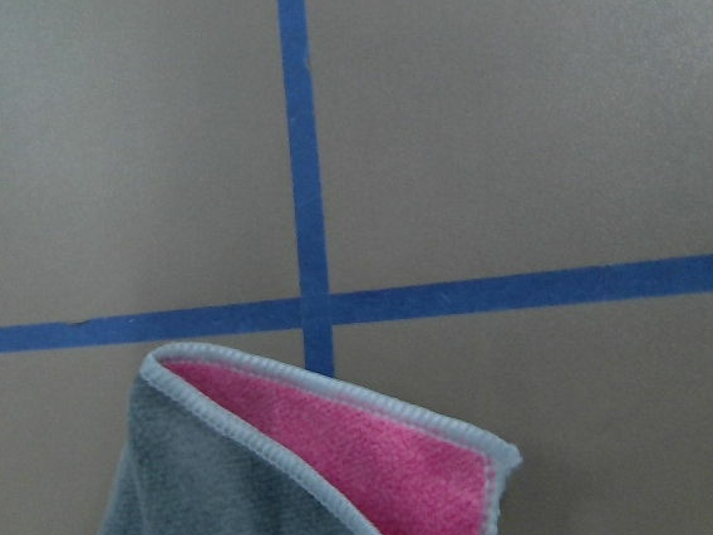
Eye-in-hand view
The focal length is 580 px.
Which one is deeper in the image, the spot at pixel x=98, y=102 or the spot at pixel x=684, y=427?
The spot at pixel x=98, y=102.
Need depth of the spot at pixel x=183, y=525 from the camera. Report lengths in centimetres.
17.9 cm.
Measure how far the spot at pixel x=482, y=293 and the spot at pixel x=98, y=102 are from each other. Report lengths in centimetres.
16.4 cm.
